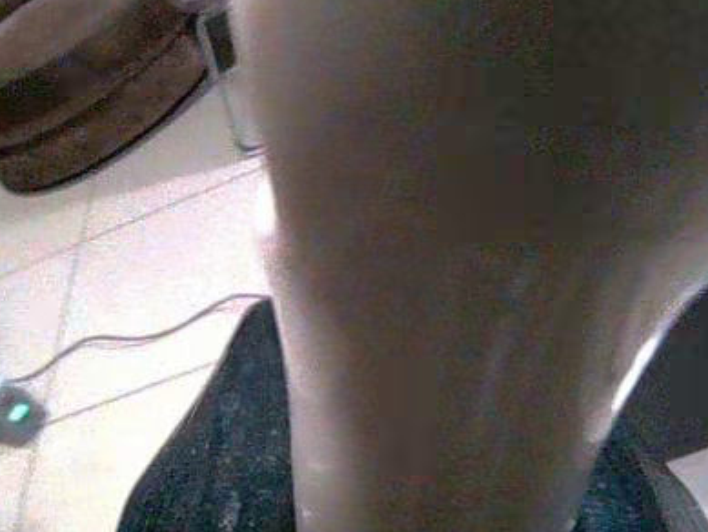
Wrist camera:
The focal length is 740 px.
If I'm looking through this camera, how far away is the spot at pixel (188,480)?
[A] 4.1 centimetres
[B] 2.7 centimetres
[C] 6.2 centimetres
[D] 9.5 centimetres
C
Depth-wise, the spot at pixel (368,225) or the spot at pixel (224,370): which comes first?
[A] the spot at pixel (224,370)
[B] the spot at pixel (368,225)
B
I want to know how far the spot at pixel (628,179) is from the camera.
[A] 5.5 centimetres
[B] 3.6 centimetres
A
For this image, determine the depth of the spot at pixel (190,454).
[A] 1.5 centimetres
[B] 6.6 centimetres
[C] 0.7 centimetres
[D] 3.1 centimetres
B
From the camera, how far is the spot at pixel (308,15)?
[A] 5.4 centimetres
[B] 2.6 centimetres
A
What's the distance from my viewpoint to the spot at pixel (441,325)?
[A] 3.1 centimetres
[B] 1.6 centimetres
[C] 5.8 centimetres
C
